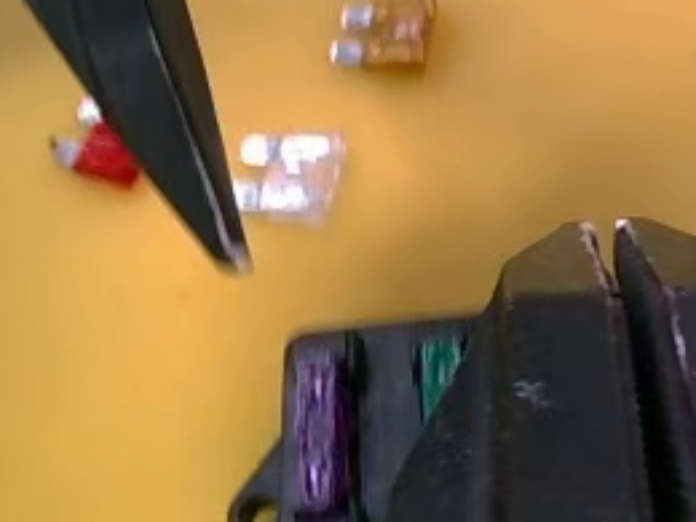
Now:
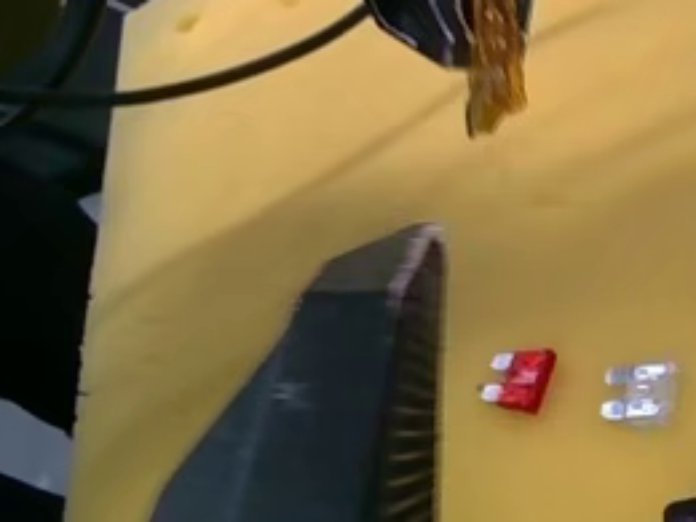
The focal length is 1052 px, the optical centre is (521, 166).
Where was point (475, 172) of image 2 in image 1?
out of view
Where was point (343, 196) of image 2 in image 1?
out of view
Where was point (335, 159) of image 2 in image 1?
out of view
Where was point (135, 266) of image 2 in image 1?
out of view
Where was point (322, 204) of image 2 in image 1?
out of view
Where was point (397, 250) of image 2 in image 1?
on the gripper
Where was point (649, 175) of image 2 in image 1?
out of view
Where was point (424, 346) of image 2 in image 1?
on the gripper
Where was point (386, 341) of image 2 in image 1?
on the gripper
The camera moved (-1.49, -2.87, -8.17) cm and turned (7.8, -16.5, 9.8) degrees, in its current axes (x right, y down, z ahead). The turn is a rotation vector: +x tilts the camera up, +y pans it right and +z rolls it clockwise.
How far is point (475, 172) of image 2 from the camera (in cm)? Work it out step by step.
Match in image 1: out of view, so can't triangulate
Estimated depth ≈ 34.8 cm
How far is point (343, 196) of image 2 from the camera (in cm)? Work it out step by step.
Match in image 1: out of view, so can't triangulate
Estimated depth ≈ 36.9 cm
